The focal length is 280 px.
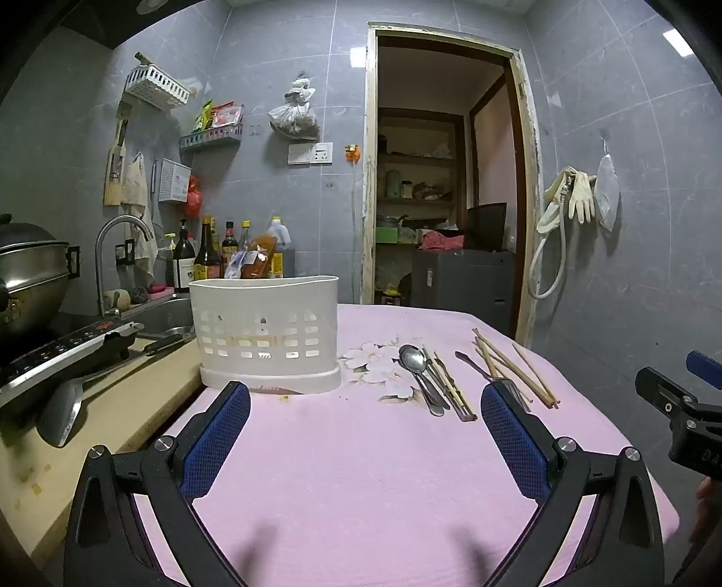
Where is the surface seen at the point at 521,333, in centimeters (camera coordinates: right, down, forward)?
(72.3, 17.6, 109.8)

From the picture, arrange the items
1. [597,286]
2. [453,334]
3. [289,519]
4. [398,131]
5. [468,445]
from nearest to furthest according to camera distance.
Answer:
1. [289,519]
2. [468,445]
3. [453,334]
4. [597,286]
5. [398,131]

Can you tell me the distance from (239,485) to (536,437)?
19.4 cm

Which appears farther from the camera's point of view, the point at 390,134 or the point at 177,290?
the point at 390,134

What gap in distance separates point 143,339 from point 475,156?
2.352 metres

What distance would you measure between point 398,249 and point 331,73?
1.554m

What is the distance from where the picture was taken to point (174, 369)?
316mm

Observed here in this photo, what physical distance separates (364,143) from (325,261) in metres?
0.479

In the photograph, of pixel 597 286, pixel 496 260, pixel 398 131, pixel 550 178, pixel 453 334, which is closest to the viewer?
pixel 453 334

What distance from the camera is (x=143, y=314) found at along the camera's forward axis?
622mm

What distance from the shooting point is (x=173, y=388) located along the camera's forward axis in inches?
10.65

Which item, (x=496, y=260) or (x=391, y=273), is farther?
(x=391, y=273)

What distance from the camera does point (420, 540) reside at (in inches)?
4.62

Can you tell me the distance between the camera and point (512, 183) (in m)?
1.383

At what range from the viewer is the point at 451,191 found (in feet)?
7.189

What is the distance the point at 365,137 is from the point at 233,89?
2.142ft

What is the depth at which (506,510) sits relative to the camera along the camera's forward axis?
13.0cm

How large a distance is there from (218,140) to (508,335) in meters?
1.525

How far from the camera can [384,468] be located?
7.28 inches

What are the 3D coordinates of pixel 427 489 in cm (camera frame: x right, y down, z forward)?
(4.8, 14.1, 16.1)

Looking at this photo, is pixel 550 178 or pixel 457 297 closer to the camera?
pixel 550 178

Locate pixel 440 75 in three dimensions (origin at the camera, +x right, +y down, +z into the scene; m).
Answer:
(0.625, -1.756, 1.655)

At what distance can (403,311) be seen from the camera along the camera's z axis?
2.151 feet
